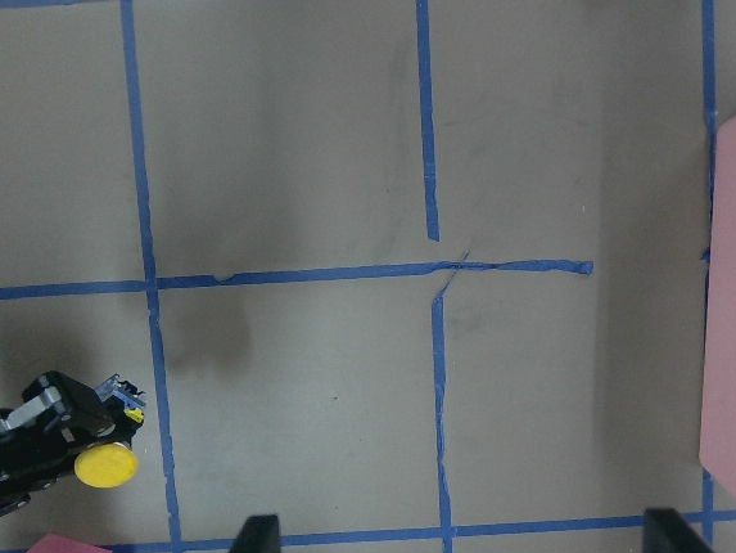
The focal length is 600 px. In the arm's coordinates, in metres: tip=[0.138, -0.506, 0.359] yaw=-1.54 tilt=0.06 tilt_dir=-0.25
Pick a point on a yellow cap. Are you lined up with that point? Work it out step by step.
Yellow cap: pixel (107, 466)
Spot straight below the gripper: (424, 357)
Gap right in the picture: about -0.215 m
Gap up in the picture: about -0.052 m
Picture right, in the arm's axes = (cos(yaw), sin(yaw)) = (cos(-1.54), sin(-1.54)) = (0.031, -1.000)
Picture up, in the arm's axes = (-sin(yaw), cos(yaw)) = (1.000, 0.031)
Move = gap right * picture right + gap up * picture up = -0.215 * (0.031, -1.000) + (-0.052) * (1.000, 0.031) = (-0.059, 0.213) m
New position = tip + move = (0.138, -0.506) + (-0.059, 0.213) = (0.079, -0.293) m
Length of the move = sqrt((-0.059)^2 + 0.213^2) = 0.221 m
Lined up (within 0.02 m)? 0.221 >= 0.02, so no
